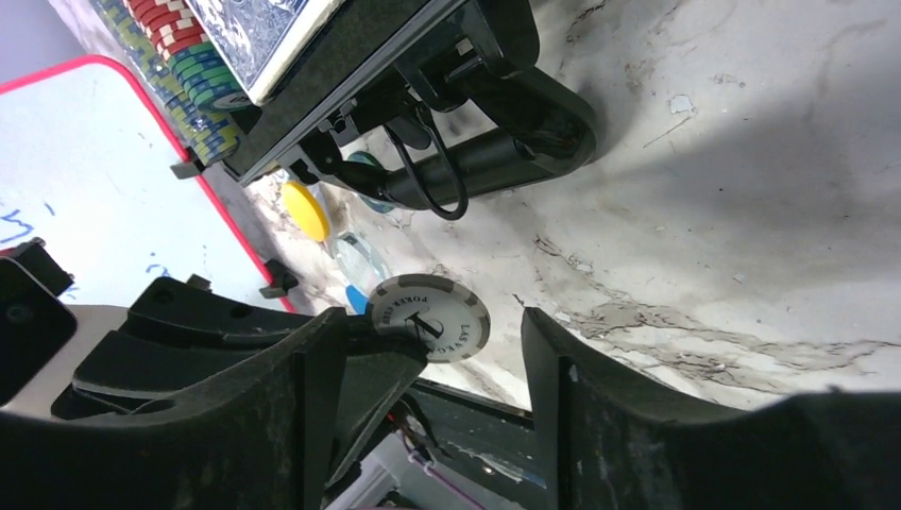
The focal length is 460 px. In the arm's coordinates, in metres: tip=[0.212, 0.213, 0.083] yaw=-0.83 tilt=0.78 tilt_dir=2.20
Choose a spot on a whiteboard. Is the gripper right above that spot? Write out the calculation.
Whiteboard: at (133, 225)
Going straight down, the gripper lands at: (437, 316)
Error right in the picture: about -0.386 m
Error up in the picture: about -0.172 m (measured in the arm's xy plane; from this camera angle, the point appears above the landing spot)
Picture right, in the arm's axes = (cos(yaw), sin(yaw)) = (cos(-0.83), sin(-0.83)) = (0.675, -0.738)
Picture up, in the arm's axes = (-sin(yaw), cos(yaw)) = (0.738, 0.675)
Move = error right * picture right + error up * picture up = -0.386 * (0.675, -0.738) + (-0.172) * (0.738, 0.675) = (-0.387, 0.169) m
Goal = tip + move = (0.212, 0.213) + (-0.387, 0.169) = (-0.175, 0.382) m
Distance to move = sqrt((-0.387)^2 + 0.169^2) = 0.422 m
Lined up (within 0.02 m)? 0.422 >= 0.02, so no
